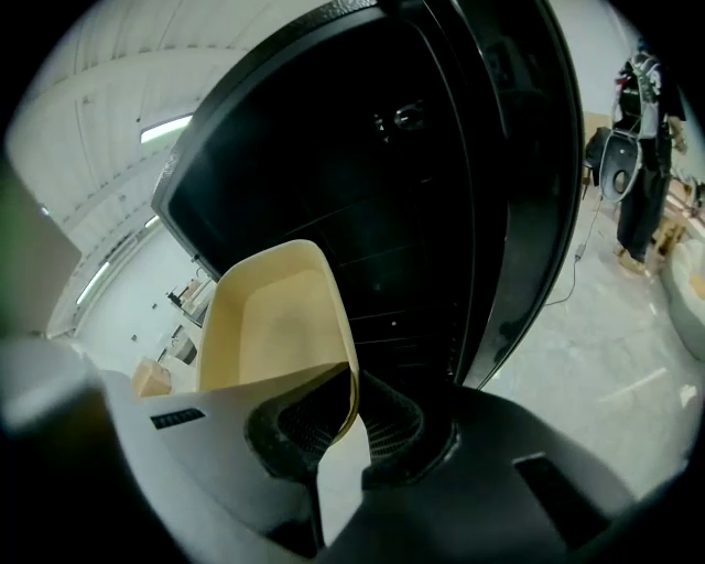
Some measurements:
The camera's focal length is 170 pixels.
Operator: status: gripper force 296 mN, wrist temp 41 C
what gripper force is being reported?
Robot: The gripper force is 296 mN.
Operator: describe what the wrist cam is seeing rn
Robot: The gripper is pinching the rim of a tub-like object, with a big glossy black object right behind it. Around that is a bright room with a pale shiny floor and strip lights overhead. Someone in dark trousers is off to the right, near some clutter.
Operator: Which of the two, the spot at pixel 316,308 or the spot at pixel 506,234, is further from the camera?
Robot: The spot at pixel 316,308
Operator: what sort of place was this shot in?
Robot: Indoors, a workshop-like room
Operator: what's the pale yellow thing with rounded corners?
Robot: It's an open plastic bin or tub.
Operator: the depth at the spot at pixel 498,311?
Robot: Around 13.9 centimetres
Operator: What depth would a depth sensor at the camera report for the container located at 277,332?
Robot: Around 14.7 centimetres
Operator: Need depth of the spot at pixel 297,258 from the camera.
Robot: Around 15.8 centimetres
